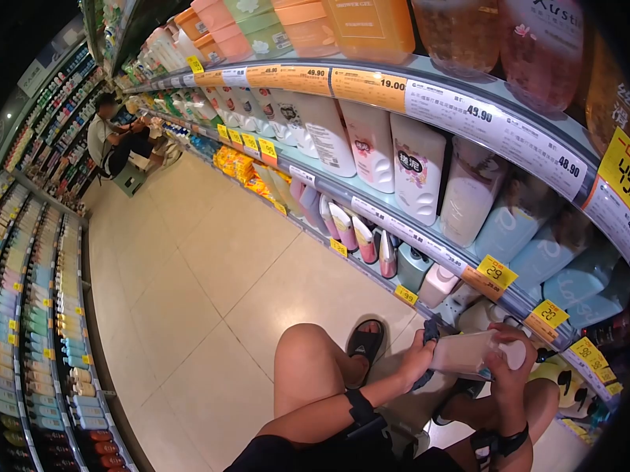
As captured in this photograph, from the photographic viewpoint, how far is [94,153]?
138.5 centimetres

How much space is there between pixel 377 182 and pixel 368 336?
1.786ft

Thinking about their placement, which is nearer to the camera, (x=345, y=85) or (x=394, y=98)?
(x=394, y=98)

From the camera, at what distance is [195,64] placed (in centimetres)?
40.5

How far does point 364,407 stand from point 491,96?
434 mm

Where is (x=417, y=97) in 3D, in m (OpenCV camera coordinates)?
(0.096, -0.124, 0.180)

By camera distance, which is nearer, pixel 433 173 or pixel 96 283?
pixel 433 173

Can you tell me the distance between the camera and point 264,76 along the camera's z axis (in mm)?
300

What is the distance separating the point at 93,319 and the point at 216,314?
1.40m

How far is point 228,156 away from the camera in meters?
1.11

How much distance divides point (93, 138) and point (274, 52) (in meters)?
2.17

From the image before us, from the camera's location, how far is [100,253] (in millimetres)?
1745

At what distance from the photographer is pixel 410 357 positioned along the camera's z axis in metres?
0.37

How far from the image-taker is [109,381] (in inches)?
38.62

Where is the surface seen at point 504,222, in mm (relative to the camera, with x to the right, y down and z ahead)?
(254, -17, 248)

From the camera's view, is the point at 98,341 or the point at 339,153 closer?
the point at 339,153

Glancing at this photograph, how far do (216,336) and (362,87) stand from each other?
110.7 cm

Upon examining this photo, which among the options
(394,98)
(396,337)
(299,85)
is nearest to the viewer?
(394,98)

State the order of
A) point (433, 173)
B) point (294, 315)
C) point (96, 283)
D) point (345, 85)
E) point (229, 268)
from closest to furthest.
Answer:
point (345, 85) → point (433, 173) → point (294, 315) → point (229, 268) → point (96, 283)

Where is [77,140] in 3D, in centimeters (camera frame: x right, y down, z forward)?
(-444.3, -185.2, 262.8)

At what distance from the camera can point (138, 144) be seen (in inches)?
64.85

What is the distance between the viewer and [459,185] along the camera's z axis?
0.904 feet

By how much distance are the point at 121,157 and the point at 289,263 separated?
192.7 centimetres
